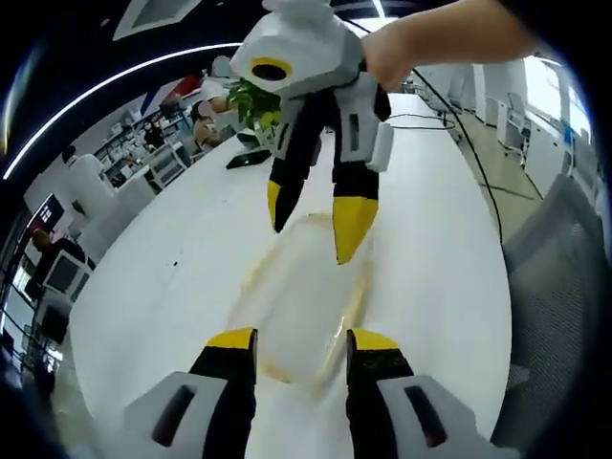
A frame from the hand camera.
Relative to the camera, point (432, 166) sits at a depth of three hundred eighty-nine millimetres.
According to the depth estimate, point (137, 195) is one thousand nine hundred twenty-one millimetres from the camera.
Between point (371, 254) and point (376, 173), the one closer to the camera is point (376, 173).
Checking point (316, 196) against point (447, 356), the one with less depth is point (447, 356).
